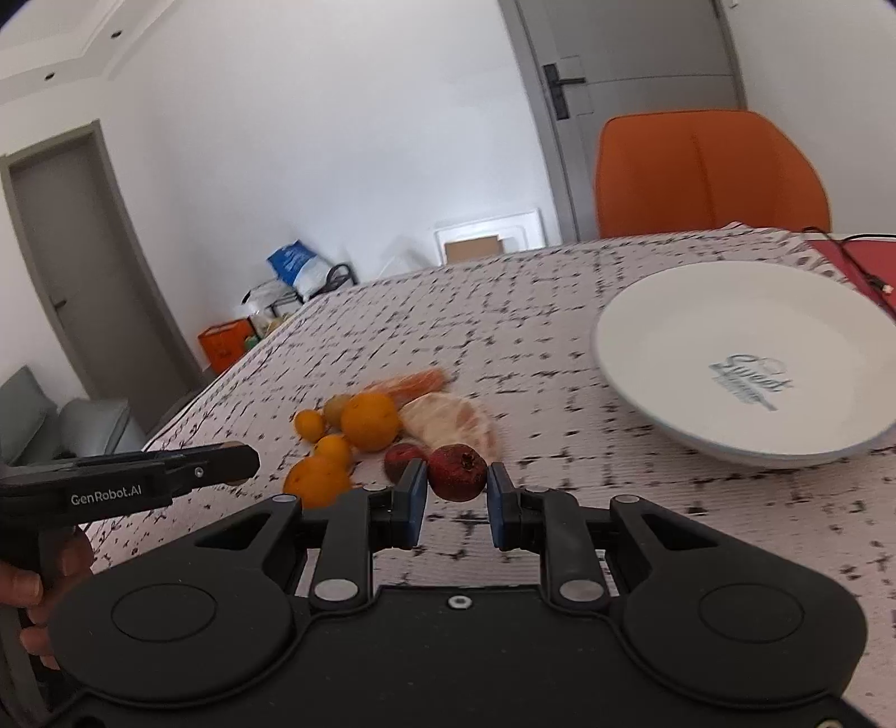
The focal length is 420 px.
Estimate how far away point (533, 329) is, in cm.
32.6
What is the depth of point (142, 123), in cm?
166.1
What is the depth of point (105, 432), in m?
1.088
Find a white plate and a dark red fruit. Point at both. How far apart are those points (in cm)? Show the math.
White plate: pixel (760, 365), depth ~ 21.0 cm
Dark red fruit: pixel (458, 469), depth ~ 12.7 cm
Difference across the image ~ 19.0 cm
Depth difference = 21.0 - 12.7 = 8.3 cm
Total distance = sqrt(difference across the image**2 + depth difference**2) = sqrt(19.0**2 + 8.3**2) = 20.7 cm
